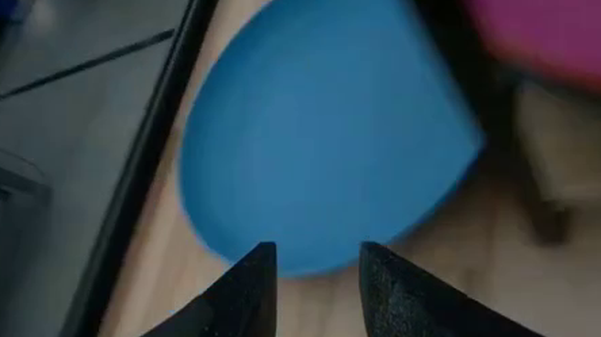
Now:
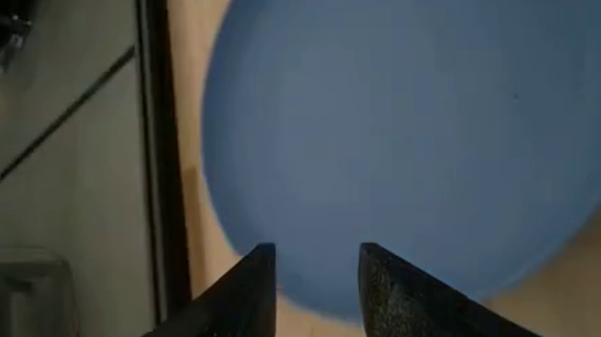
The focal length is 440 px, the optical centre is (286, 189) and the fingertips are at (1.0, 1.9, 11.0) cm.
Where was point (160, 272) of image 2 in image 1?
[114, 213]
